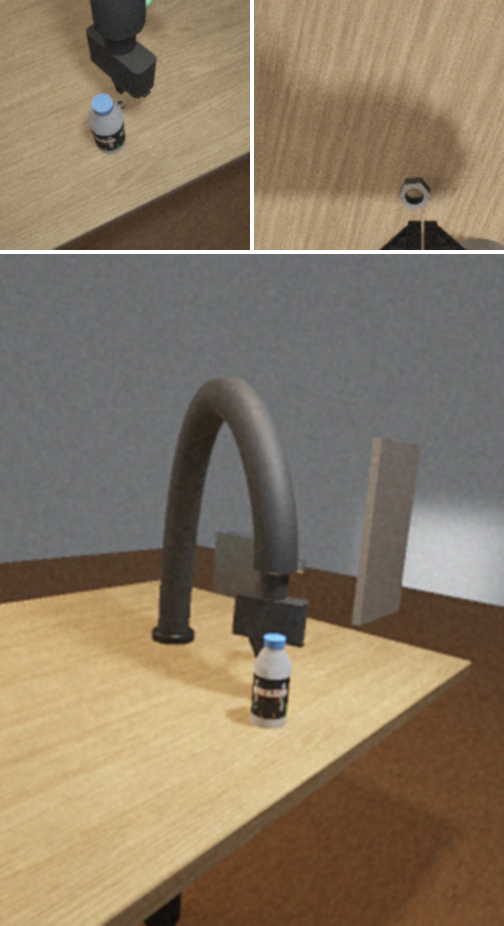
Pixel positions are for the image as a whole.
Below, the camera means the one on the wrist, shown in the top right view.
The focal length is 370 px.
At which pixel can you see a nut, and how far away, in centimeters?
[413,201], 21.3 centimeters

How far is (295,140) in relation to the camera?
21.5cm

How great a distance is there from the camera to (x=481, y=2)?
0.180 m

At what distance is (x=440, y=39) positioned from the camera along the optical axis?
0.188 m

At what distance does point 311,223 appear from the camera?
0.231 metres

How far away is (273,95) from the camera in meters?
0.209

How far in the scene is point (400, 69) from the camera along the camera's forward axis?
0.195m

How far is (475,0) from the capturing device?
18.0 cm

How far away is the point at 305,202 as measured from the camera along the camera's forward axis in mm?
227
